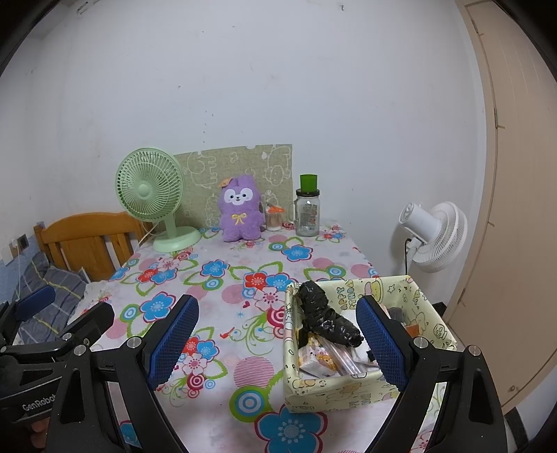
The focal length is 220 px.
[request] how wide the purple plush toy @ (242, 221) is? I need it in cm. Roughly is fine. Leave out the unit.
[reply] 12
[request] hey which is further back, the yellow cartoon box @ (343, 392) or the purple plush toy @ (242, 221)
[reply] purple plush toy
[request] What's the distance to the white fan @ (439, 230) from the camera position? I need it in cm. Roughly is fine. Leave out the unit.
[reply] 61
